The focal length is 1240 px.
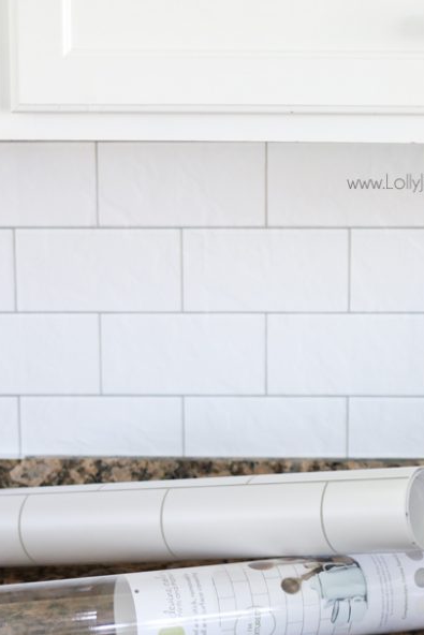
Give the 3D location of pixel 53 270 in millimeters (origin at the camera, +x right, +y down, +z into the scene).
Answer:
(-193, -56, 1520)

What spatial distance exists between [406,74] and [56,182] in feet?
1.75

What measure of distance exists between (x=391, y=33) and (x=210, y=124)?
18cm

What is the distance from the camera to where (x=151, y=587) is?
3.79ft

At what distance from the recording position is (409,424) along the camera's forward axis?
1513 mm

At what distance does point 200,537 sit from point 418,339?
15.3 inches

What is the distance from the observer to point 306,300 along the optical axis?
150cm

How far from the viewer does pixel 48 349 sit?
1.53 meters

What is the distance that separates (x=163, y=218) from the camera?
1506mm

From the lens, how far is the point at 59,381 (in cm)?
153

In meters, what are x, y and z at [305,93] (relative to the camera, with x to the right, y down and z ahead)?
(0.08, -0.20, 1.13)

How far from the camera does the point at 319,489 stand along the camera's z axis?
4.19 feet

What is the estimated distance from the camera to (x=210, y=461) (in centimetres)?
151

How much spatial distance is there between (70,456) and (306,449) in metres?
0.29

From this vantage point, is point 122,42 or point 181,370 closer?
point 122,42

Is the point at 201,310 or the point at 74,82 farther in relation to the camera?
the point at 201,310

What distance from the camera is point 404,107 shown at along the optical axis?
1.13 m

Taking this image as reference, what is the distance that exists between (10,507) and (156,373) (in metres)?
0.26

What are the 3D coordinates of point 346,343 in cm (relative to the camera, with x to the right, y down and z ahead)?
(16, 3, 151)

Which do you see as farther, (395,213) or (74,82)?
(395,213)

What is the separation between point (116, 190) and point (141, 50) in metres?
0.38
